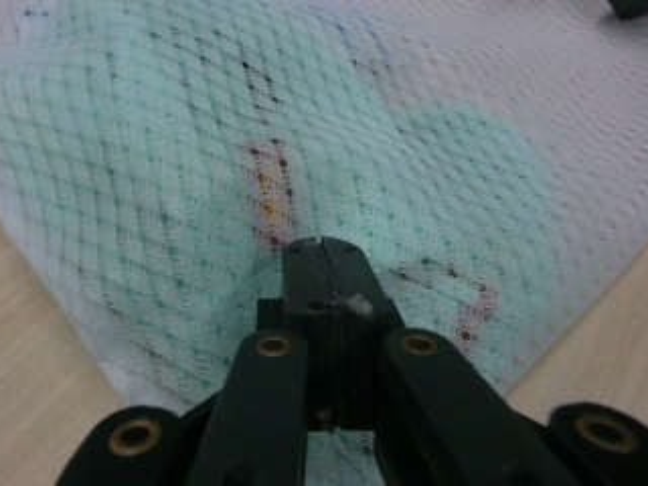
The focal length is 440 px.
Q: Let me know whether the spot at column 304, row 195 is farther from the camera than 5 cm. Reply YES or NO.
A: YES
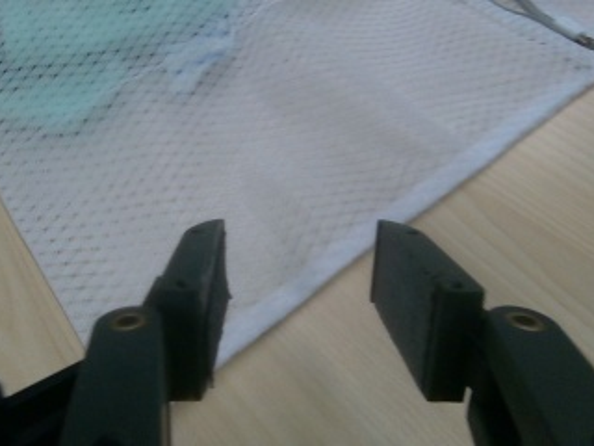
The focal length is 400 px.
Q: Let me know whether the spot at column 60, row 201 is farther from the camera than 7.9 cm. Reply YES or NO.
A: YES
